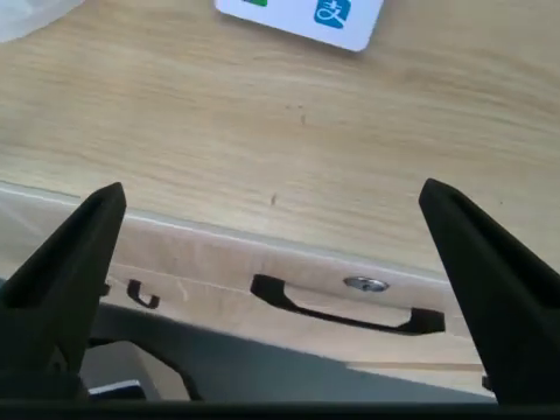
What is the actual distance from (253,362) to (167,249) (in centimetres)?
95.0

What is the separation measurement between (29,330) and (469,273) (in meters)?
0.099

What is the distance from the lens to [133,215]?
191mm

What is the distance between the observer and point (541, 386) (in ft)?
0.247

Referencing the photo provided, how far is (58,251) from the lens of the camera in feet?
0.278

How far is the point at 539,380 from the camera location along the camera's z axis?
7.6 centimetres

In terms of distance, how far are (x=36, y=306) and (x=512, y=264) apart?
105mm

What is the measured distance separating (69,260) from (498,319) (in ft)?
0.318

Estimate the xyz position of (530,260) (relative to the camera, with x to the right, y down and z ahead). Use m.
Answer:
(0.055, 0.011, 0.090)

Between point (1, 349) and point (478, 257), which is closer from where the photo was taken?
point (1, 349)

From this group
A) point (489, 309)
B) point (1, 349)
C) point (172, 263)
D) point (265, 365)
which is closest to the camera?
point (1, 349)

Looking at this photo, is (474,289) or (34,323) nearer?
(34,323)

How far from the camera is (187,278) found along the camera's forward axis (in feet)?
1.039

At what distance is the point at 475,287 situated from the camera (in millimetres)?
97

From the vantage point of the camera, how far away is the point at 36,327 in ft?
0.218

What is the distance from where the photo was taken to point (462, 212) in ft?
0.356

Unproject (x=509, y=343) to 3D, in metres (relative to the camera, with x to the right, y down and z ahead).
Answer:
(0.048, 0.028, 0.084)
